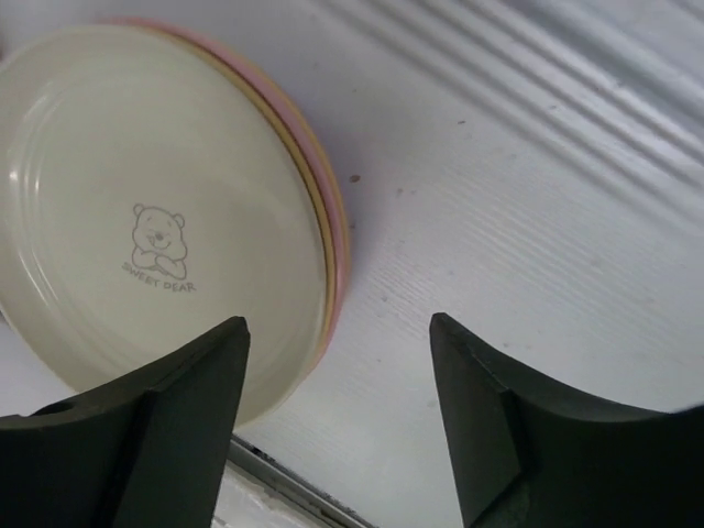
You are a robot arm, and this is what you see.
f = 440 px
Comparing the spot at (447,367) with the spot at (421,326), the object at greater depth is the spot at (421,326).
The estimated depth of the spot at (416,293) from the camera is 23.3 cm.
The image puts the spot at (631,63) at a depth of 17.3 cm.
In camera coordinates, the spot at (294,90) has a depth of 21.1 cm.
The camera is separated from the spot at (593,201) by 19.5 cm.
The range from the camera to the spot at (336,34) is 19.8 cm.
